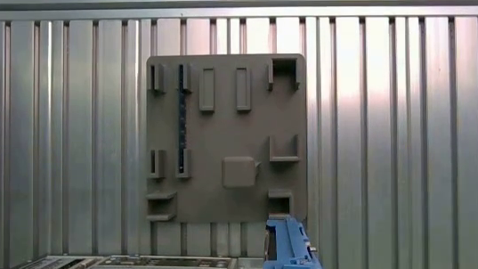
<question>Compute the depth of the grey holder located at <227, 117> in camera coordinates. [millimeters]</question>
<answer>Approximately 451 mm.</answer>
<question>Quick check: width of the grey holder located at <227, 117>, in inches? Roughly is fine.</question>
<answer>8 in, roughly.</answer>
